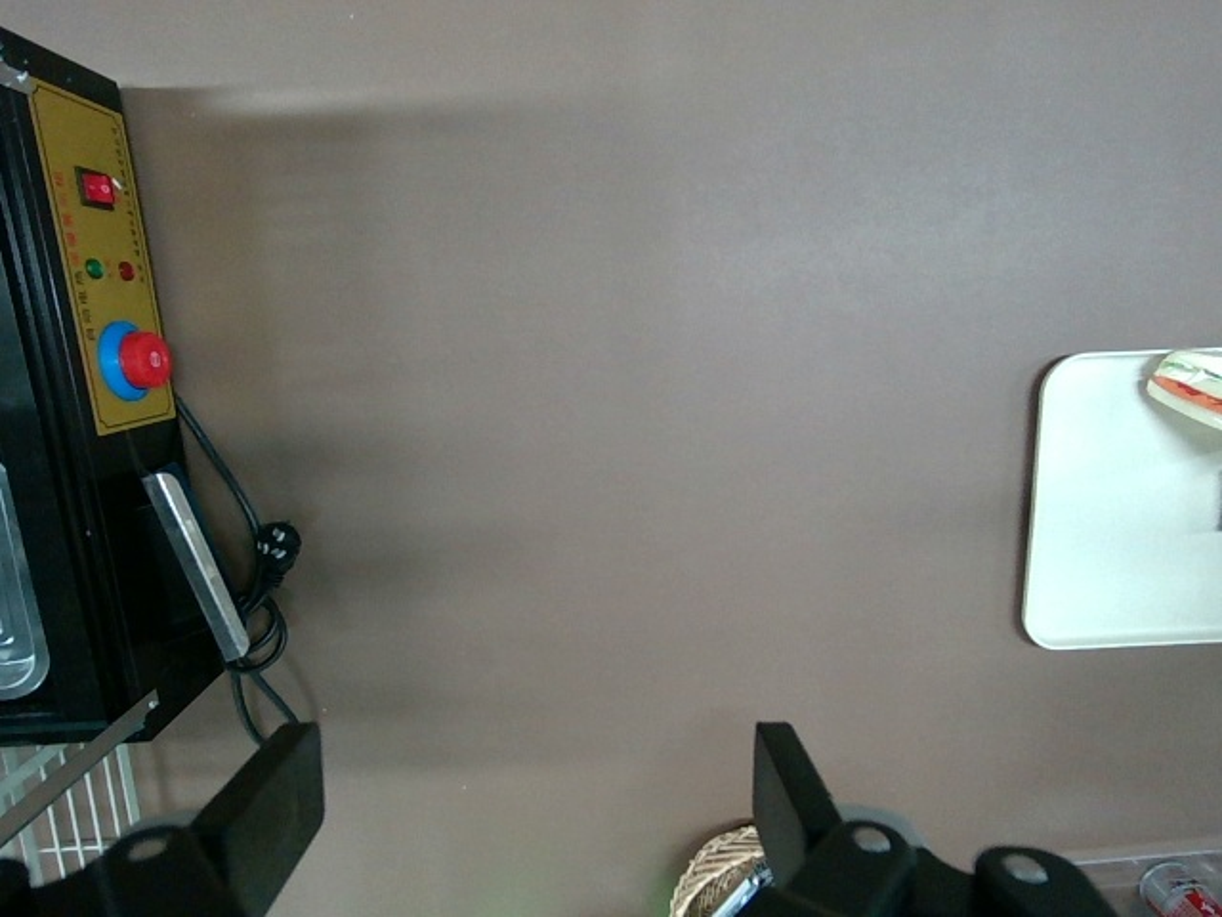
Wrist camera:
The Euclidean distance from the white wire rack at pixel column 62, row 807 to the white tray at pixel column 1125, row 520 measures 96 centimeters.
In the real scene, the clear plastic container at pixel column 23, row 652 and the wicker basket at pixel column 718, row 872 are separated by 55 centimeters, point to point.
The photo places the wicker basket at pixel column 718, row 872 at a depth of 64 centimeters.
